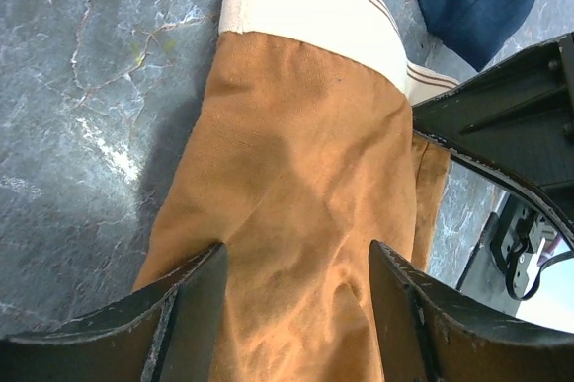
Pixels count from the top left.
> How far is the navy cloth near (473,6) from where the picture was taken?
226 millimeters
> With respect to the gripper, is the navy cloth located on the left or on the right?
right
